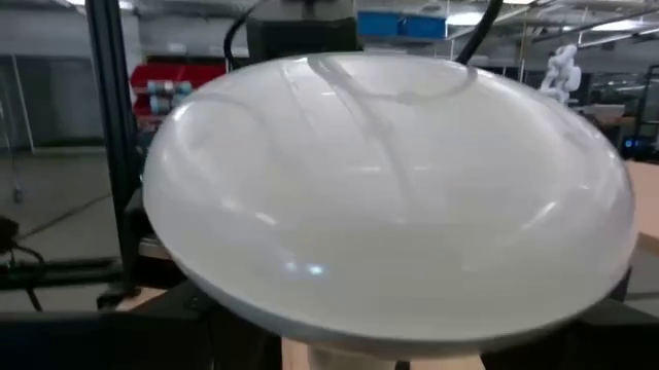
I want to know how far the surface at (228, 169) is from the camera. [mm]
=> About 63mm
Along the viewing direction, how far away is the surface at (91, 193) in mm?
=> About 3243mm
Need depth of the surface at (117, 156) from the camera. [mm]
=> About 537mm
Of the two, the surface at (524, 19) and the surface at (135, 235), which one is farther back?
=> The surface at (524, 19)
